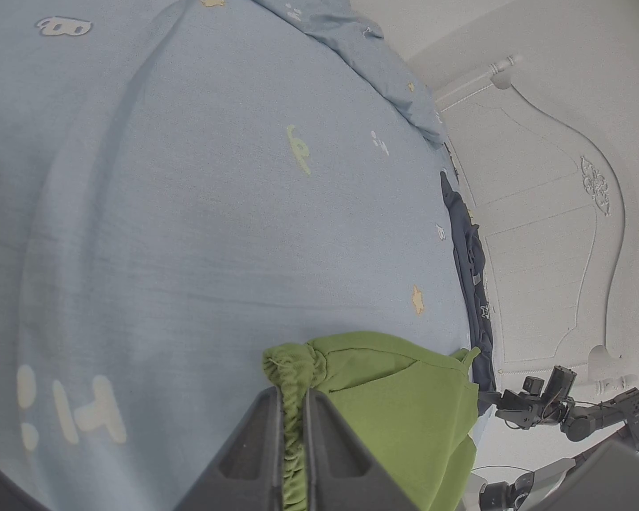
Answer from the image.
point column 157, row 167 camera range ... 10.1 cm
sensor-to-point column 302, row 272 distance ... 15.6 cm
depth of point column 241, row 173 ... 14.0 cm
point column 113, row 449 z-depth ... 5.1 cm
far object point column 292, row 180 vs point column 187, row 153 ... Point column 292, row 180
